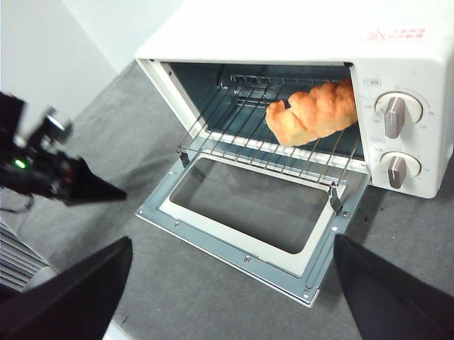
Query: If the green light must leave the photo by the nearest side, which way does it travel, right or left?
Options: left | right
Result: left
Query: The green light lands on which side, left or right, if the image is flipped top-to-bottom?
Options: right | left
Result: left
